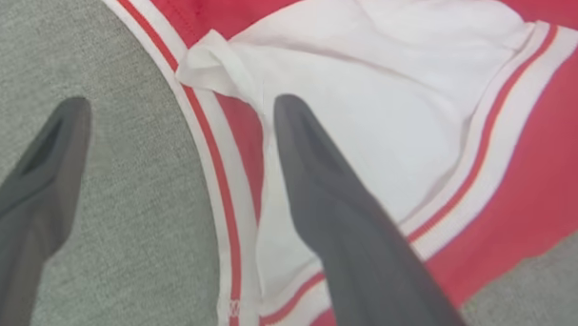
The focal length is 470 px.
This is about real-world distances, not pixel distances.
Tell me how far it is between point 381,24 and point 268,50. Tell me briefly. Straight line: 0.051 m.
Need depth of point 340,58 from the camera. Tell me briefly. Approximately 0.192 m.
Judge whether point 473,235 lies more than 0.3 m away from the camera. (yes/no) no
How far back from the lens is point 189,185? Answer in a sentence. The camera is 0.191 m from point 189,185.
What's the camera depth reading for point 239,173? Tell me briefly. Around 0.194 m.
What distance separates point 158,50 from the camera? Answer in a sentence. Point 158,50 sits about 0.187 m away.
